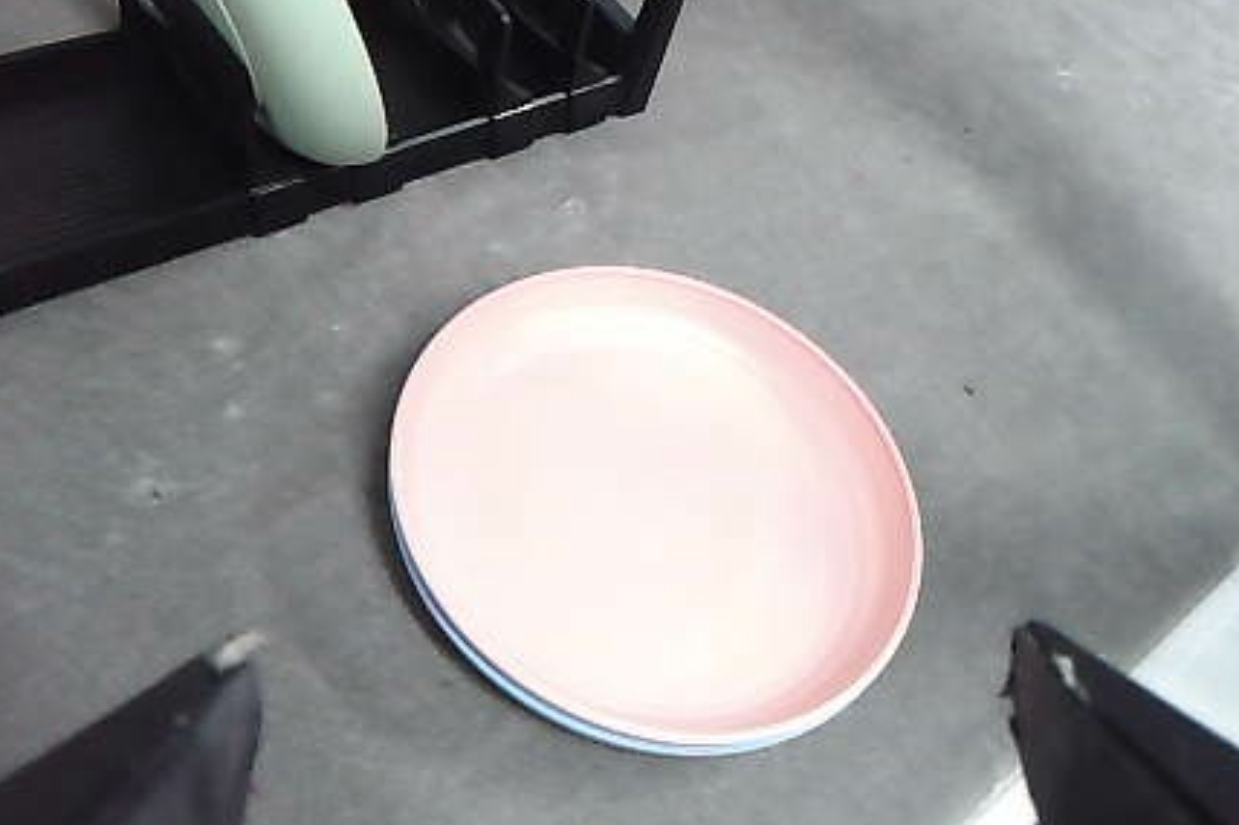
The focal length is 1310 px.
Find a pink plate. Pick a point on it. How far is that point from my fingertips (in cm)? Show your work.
Where the fingertips would meet: at (649, 671), depth ≈ 12.3 cm
Pink plate: at (652, 499), depth ≈ 51.0 cm
Forward = object depth - fingertip depth = 51.0 - 12.3 = 38.7 cm
Right of the fingertips ≈ 0.4 cm
Down from the fingertips ≈ 2.6 cm
Total distance = √(forward² + right² + down²) = √(38.7² + 0.4² + 2.6²) = 38.8 cm
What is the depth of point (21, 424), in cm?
46.0
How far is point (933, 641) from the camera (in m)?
0.513
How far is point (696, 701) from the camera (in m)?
0.458
